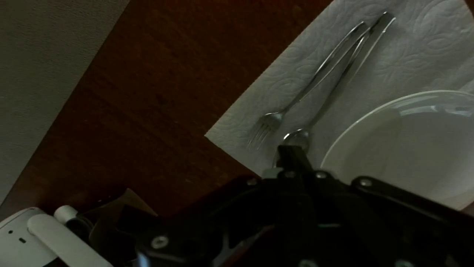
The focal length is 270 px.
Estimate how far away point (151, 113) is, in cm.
31.4
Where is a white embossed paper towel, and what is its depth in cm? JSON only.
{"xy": [420, 60], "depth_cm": 28.6}
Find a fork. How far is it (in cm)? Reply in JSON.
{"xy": [269, 122], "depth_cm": 31.8}
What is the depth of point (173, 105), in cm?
30.9
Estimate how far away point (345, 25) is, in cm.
26.6
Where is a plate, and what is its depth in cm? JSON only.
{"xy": [405, 145], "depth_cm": 33.6}
